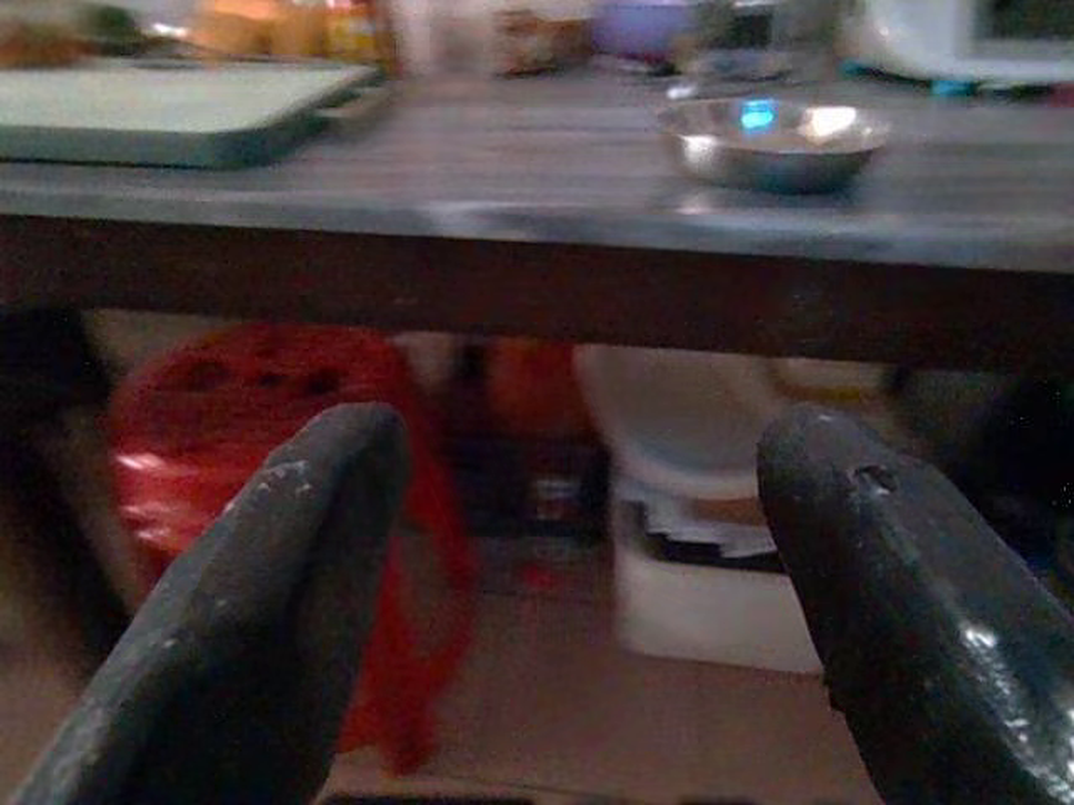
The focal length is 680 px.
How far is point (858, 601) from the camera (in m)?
0.07
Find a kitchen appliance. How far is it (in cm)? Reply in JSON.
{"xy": [937, 41], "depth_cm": 62.9}
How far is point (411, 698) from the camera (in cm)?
77.1
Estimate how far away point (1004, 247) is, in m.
0.34
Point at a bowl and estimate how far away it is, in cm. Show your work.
Location: (744, 151)
Edges: (663, 135), (874, 154)
Span in the image = √((874 - 663)² + (154 - 135)²) = 212 px
Real span ≈ 12.1 cm
Distance = focal length × real span / span in the image = 680 × 12.1 / 212 = 38.8 cm
